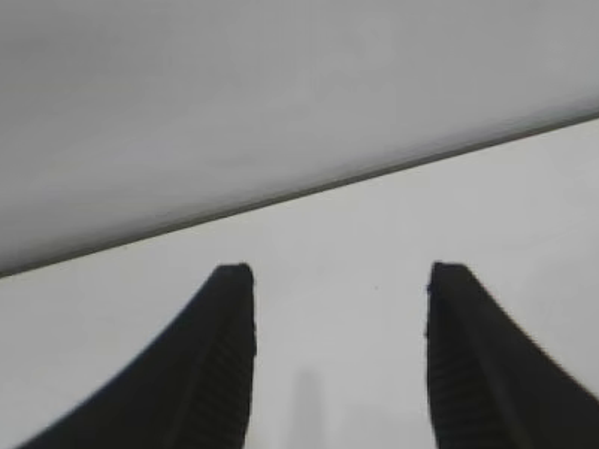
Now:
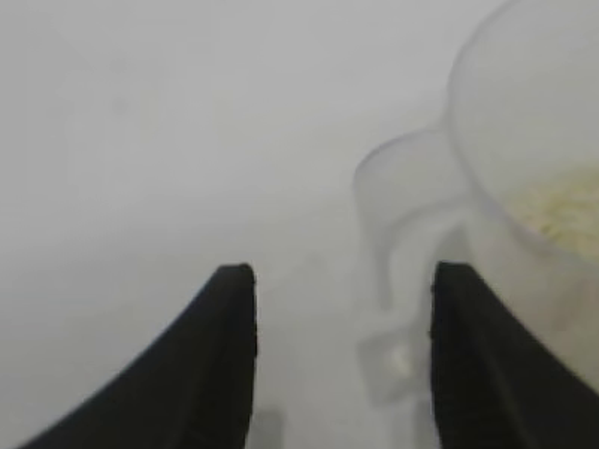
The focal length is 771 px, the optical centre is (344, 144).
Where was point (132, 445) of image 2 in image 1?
on the gripper
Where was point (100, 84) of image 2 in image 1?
out of view
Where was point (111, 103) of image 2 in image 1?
out of view
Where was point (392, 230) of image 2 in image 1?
out of view
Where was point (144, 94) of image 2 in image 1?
out of view
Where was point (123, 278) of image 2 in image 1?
out of view
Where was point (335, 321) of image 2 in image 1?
out of view
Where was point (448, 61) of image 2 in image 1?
out of view
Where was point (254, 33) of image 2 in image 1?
out of view
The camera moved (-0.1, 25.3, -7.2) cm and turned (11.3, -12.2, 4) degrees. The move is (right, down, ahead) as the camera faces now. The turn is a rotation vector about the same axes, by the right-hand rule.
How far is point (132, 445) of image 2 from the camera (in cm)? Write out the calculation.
In image 1: it moves with the camera, so can't triangulate
Estimated depth: about 7.3 cm
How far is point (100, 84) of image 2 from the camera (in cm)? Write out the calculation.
In image 1: out of view, so can't triangulate
Estimated depth: about 28.0 cm
